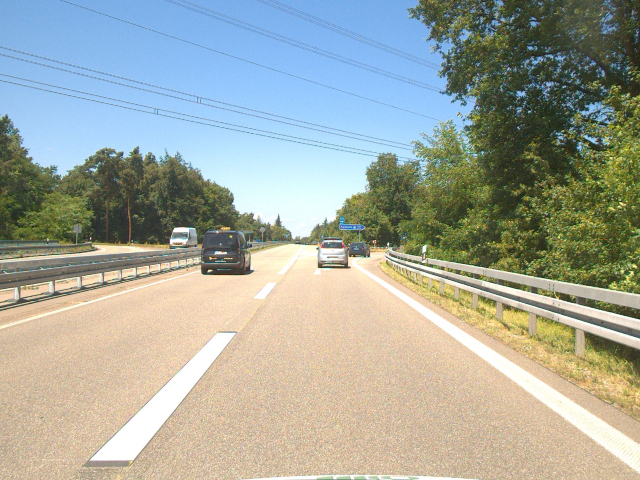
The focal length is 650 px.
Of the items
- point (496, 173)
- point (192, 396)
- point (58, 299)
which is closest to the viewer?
point (192, 396)

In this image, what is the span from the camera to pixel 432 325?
11.7 meters

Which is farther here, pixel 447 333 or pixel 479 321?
pixel 479 321

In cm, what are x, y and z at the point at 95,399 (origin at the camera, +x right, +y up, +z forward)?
(-213, -145, 620)

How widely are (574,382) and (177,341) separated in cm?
558

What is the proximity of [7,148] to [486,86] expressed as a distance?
62157 mm

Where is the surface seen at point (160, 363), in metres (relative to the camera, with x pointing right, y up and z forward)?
(-1.97, -1.44, 8.01)

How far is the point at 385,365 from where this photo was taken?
788 centimetres

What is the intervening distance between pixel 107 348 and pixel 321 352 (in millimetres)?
2978

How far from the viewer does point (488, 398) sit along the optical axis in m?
6.34

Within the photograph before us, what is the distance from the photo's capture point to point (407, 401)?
20.3 feet

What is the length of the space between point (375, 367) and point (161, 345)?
3.27m

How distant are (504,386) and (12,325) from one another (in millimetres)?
8615

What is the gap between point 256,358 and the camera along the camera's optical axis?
27.5 feet

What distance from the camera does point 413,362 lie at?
26.8 feet

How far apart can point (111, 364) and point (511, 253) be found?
571 inches

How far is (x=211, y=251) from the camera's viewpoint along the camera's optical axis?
2555 centimetres

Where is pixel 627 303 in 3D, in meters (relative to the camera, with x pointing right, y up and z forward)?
(3.72, -0.72, 7.73)

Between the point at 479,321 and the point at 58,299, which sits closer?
the point at 479,321

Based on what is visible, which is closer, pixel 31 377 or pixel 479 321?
pixel 31 377

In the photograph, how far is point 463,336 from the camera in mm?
10292

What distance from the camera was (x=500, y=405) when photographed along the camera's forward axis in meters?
5.99

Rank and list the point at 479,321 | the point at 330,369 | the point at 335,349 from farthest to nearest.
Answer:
1. the point at 479,321
2. the point at 335,349
3. the point at 330,369
